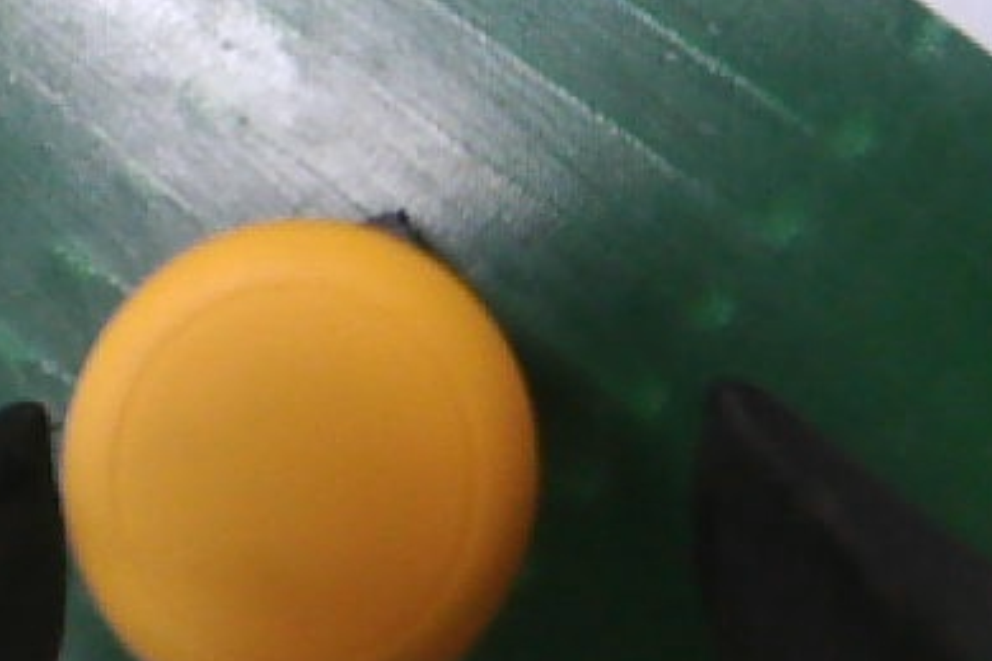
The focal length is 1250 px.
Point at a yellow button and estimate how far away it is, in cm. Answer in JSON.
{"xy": [301, 463], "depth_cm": 9.8}
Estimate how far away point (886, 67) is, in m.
0.174
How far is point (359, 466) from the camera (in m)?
0.098
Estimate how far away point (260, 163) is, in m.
0.178
